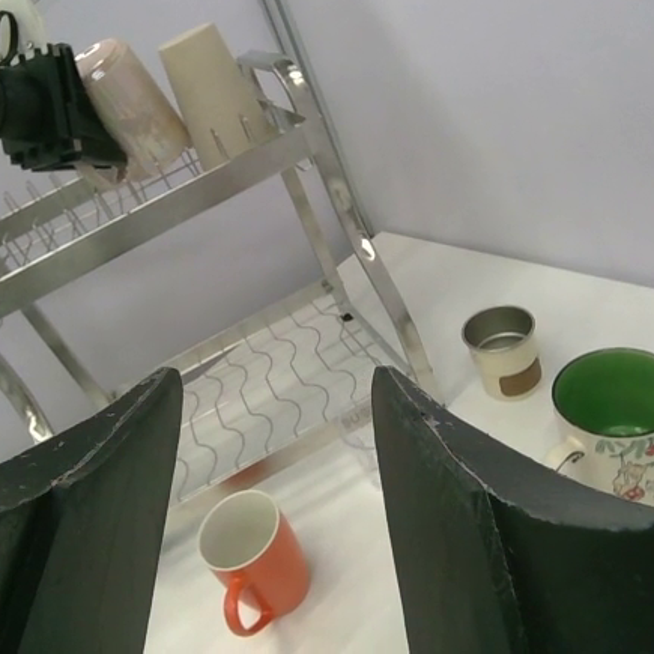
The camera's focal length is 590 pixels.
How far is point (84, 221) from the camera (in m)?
0.786
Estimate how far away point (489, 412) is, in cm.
65.6
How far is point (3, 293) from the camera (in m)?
0.498
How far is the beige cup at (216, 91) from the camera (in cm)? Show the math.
Actual span ≈ 7.1 cm
Opposite edges: (180, 109), (244, 78)
Span in the image = √((244 − 180)² + (109 − 78)²) = 71 px
Distance from the camera = focal length × actual span / span in the image = 590 × 7.1 / 71 = 59.0 cm
